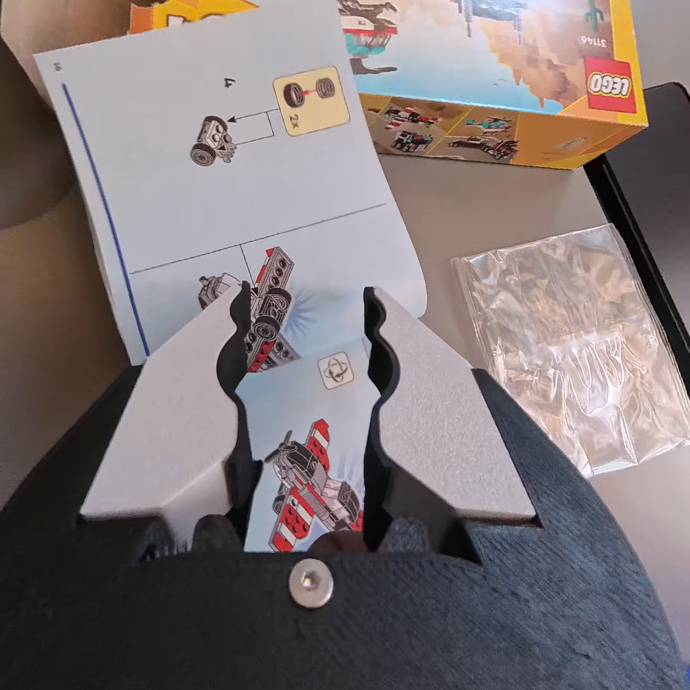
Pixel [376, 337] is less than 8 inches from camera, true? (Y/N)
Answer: Y.
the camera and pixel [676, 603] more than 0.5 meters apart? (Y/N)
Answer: N.
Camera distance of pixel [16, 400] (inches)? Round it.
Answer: Roughly 6 inches.
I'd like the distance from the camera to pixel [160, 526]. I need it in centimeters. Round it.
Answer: The camera is 6 centimeters from pixel [160, 526].
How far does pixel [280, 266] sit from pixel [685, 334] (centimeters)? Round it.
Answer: Estimated: 27 centimeters.
